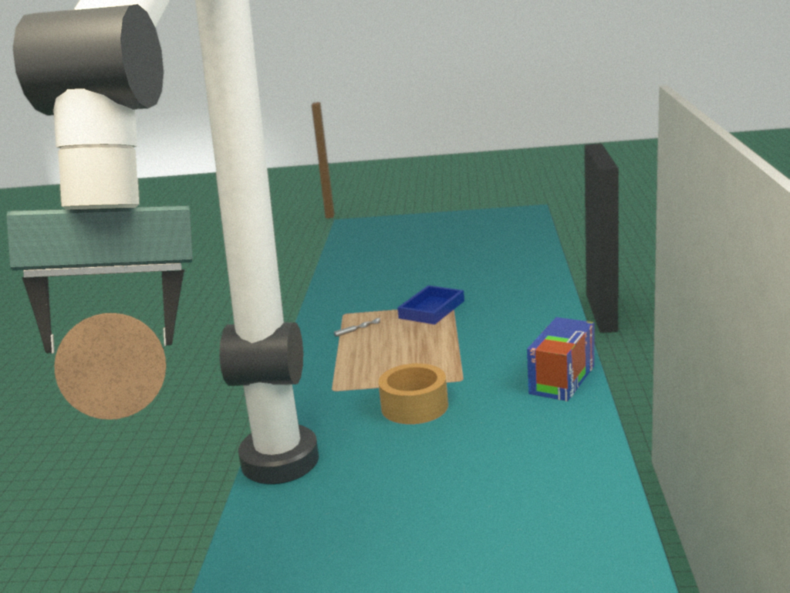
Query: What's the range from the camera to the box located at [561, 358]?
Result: 132 centimeters or so.
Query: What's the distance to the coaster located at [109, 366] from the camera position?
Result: 76 centimeters from the camera.
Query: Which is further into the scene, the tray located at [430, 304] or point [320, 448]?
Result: The tray located at [430, 304] sits farther back.
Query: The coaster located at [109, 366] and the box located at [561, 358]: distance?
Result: Somewhere around 74 centimeters.
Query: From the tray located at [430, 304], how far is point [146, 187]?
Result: Just about 460 centimeters.
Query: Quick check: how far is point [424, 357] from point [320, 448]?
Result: Around 30 centimeters, point to point.
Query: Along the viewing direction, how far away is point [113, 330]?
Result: The depth is 76 centimeters.
